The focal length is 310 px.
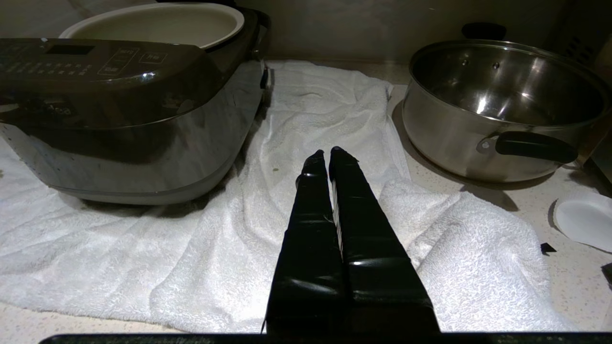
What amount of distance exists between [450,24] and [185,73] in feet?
1.701

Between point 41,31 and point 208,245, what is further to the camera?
point 41,31

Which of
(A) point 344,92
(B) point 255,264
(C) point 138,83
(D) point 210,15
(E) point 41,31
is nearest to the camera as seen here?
(C) point 138,83

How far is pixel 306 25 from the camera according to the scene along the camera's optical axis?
0.618 m

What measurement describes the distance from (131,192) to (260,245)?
5.92 inches

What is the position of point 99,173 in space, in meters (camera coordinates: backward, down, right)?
(-0.315, -0.001, -0.211)

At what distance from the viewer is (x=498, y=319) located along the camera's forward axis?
0.246 metres

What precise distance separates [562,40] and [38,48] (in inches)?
29.28

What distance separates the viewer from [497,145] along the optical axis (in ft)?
1.070

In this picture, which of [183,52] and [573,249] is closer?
[183,52]

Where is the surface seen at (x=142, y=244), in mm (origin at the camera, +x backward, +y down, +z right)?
(-355, 80, -187)

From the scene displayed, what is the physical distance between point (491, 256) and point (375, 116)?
0.313 m

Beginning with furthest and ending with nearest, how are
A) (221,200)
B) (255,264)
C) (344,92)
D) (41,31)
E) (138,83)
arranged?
(41,31)
(344,92)
(221,200)
(255,264)
(138,83)

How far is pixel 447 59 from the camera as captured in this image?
0.512m

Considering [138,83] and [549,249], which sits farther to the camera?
[549,249]

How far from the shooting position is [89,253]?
13.63 inches

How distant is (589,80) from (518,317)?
37.0cm

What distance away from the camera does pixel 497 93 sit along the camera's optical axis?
0.511m

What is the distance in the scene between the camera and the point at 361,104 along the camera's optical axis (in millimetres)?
533

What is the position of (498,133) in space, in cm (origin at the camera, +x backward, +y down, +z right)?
(-36.0, -4.9, 22.7)

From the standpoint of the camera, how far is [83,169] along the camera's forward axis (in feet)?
1.029

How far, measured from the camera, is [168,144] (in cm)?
29.9

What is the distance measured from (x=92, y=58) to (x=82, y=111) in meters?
0.051
